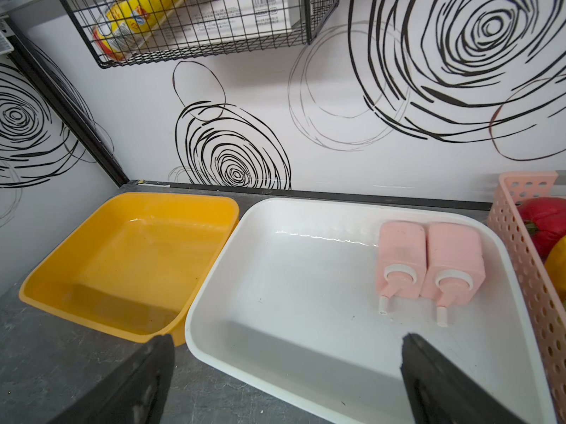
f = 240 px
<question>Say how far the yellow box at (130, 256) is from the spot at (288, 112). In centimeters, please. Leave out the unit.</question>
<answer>42.5</answer>
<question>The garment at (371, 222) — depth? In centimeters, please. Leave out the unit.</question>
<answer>Not in frame.</answer>
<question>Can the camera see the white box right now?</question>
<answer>Yes.</answer>
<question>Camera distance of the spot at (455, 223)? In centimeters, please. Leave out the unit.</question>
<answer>31.0</answer>
